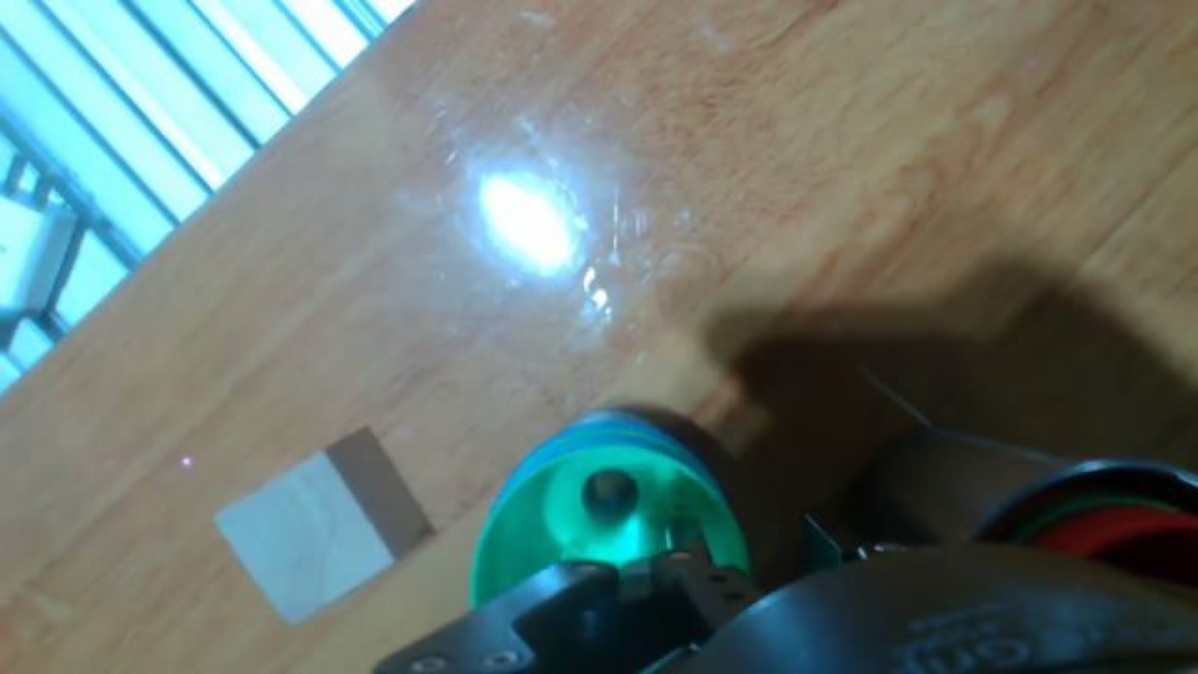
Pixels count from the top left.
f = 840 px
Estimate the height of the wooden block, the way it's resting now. I'd say 0.051 m.
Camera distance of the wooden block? Looks like 0.305 m.
